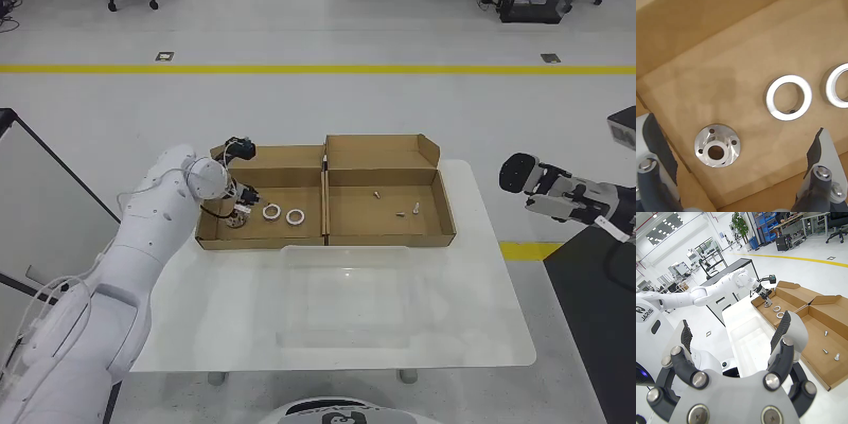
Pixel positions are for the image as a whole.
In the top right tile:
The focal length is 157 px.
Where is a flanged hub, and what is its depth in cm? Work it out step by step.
Position in the image: (716, 150)
Edge pixels: (694, 146), (740, 146)
Apparent size = 740 − 694 = 46 px
Actual size ≈ 5.5 cm
Distance = focal length × actual size ÷ apparent size = 157 × 5.5 ÷ 46 = 18.8 cm
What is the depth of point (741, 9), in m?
0.149
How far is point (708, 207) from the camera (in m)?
0.199
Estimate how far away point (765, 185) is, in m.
0.212
